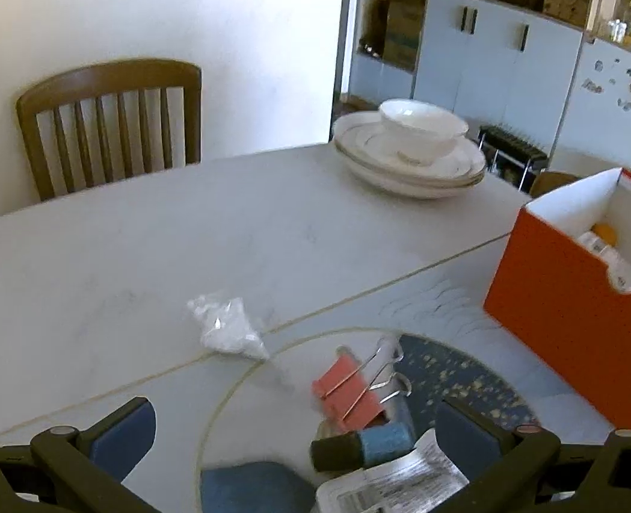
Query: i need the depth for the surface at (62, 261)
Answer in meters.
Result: 0.394
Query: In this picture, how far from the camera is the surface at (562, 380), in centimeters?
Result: 33.2
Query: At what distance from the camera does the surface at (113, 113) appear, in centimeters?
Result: 100.7
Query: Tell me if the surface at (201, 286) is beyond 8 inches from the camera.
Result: Yep.
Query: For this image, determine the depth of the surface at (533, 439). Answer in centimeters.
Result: 8.9
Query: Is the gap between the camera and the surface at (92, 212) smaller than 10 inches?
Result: Nope.
